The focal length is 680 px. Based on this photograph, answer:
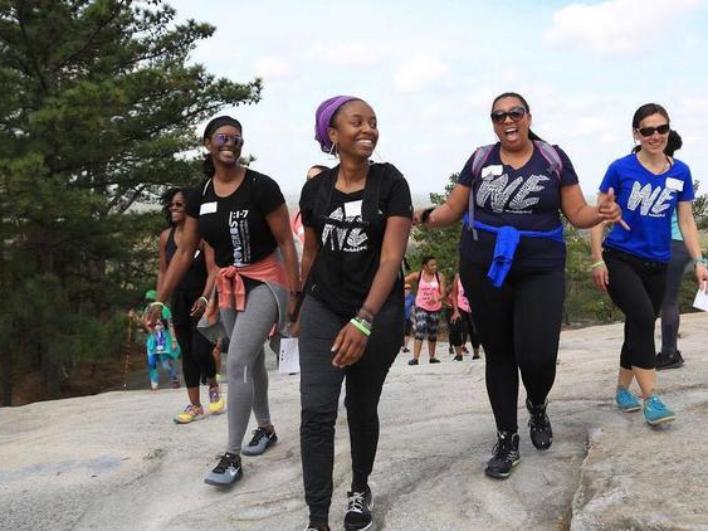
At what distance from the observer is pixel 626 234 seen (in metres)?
3.88

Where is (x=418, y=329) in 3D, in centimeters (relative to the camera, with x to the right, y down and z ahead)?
(102, 101, 1069)

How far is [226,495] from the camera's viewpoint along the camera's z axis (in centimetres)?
382

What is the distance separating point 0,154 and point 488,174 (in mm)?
13076

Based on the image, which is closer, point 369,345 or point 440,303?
point 369,345

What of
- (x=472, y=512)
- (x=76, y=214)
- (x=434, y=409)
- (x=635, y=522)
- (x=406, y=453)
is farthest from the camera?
(x=76, y=214)

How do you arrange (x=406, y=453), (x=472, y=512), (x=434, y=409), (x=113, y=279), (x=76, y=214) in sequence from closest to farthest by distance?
(x=472, y=512), (x=406, y=453), (x=434, y=409), (x=76, y=214), (x=113, y=279)

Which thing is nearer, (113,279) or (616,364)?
(616,364)

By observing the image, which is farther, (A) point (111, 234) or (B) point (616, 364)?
(A) point (111, 234)

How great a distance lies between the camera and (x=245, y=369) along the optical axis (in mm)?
3920

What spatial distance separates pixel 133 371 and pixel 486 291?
21712mm

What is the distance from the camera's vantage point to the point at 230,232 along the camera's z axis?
4029 mm

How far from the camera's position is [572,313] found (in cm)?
4454

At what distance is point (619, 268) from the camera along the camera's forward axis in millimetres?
3870

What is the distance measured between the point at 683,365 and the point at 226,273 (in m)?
4.01

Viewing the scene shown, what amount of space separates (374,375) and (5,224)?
45.2 ft

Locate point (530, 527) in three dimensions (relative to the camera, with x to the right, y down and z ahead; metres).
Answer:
(0.78, 1.16, 2.95)

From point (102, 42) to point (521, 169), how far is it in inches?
591

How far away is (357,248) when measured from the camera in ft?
9.82

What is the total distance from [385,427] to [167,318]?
7459mm

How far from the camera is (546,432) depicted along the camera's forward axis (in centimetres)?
378

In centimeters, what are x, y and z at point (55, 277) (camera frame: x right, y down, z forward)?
(-655, 26, 1539)

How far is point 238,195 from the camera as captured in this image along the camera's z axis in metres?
4.03
